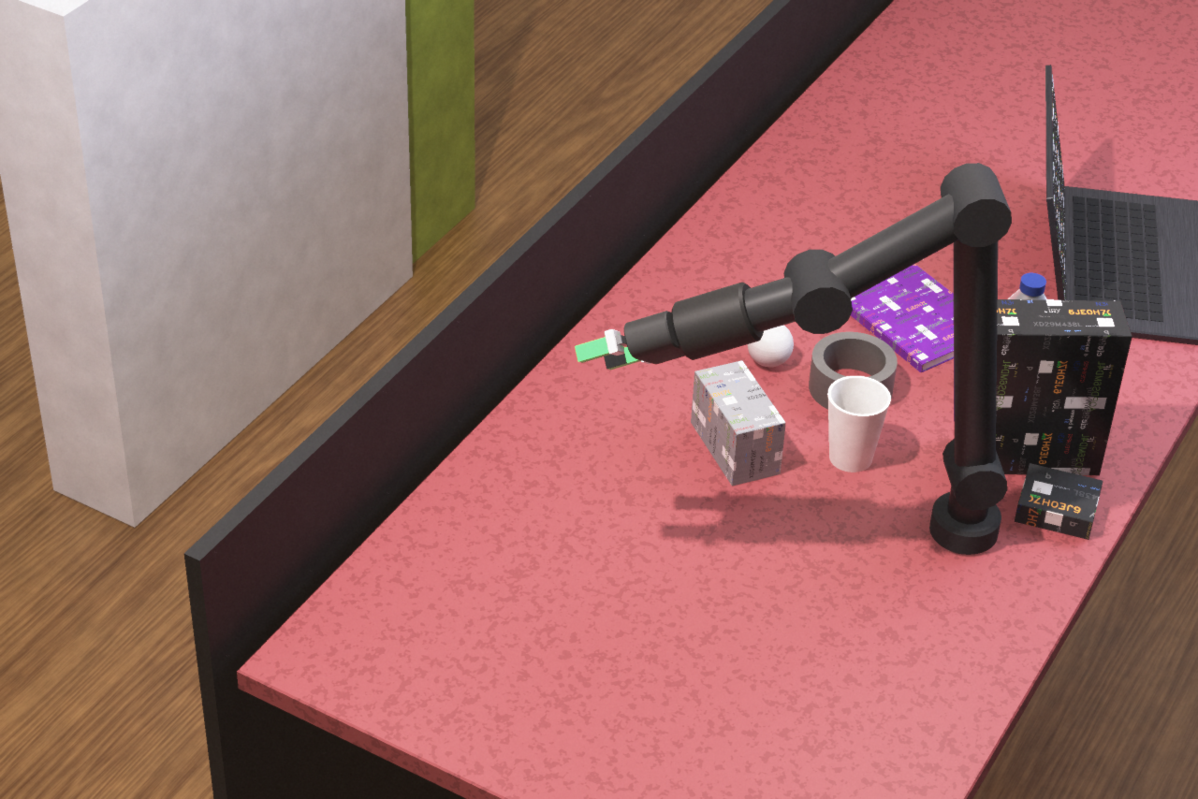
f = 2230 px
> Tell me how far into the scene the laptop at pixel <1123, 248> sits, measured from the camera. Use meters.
about 2.95 m
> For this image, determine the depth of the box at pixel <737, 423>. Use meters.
about 2.54 m
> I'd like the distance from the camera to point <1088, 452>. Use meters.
about 2.59 m
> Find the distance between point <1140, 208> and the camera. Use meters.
about 3.02 m
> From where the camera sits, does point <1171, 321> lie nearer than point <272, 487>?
no
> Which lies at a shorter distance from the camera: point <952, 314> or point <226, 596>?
point <226, 596>
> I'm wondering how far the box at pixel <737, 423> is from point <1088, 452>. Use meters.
about 0.42 m
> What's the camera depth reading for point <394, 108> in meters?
about 4.05 m
